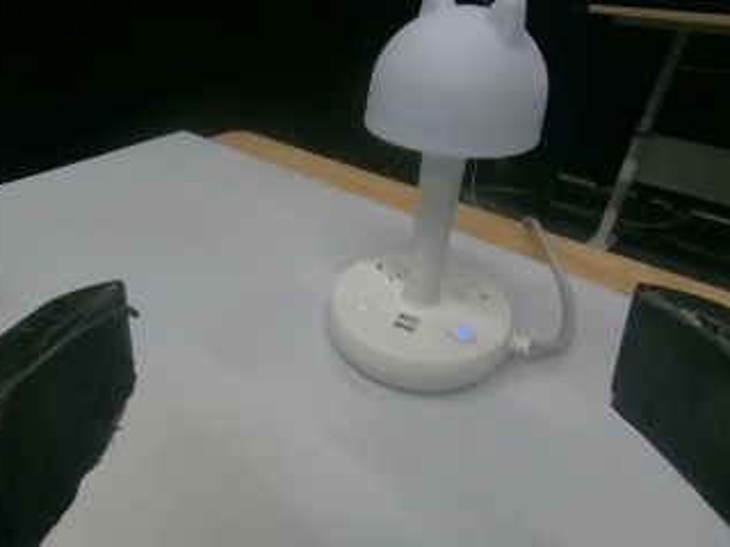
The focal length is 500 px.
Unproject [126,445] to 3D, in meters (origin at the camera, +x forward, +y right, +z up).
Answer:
(0.248, -0.124, -0.090)

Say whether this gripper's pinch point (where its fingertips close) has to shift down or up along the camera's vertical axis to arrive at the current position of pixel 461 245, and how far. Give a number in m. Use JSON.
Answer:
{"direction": "up", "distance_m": 0.032}

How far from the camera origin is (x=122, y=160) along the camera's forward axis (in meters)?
0.547

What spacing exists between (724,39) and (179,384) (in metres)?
1.688

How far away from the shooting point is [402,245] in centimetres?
43.9

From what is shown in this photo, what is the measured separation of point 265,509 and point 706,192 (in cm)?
175.8

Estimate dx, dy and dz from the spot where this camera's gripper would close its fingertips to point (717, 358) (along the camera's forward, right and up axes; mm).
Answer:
(-40, 50, -5)

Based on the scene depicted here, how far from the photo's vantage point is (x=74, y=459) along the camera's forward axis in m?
0.066

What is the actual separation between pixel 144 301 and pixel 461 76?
260 millimetres

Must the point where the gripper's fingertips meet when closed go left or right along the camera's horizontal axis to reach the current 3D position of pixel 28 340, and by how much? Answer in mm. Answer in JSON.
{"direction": "left", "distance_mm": 44}

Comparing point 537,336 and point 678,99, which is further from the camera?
point 678,99

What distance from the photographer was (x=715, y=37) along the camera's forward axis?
140.7 centimetres

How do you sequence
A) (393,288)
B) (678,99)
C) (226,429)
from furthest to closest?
(678,99) → (393,288) → (226,429)

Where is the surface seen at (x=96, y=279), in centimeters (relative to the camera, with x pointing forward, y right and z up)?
(36.2, -20.5, -0.4)

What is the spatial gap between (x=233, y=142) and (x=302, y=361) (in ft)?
1.487

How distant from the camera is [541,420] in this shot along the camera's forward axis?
28.8 cm

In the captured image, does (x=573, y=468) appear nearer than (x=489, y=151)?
No

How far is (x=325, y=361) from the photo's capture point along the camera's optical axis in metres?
0.312

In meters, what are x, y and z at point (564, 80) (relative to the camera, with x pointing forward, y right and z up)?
(1.679, 0.649, 0.632)

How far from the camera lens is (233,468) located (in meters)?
0.244

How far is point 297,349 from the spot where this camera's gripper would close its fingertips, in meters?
0.214

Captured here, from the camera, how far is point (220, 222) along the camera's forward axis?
449 millimetres

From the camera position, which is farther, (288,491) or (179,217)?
(179,217)

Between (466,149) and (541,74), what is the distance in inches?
1.89

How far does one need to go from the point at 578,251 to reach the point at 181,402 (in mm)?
390

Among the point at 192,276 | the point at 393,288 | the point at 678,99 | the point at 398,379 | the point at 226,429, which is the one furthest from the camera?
the point at 678,99

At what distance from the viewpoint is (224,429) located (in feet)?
0.859
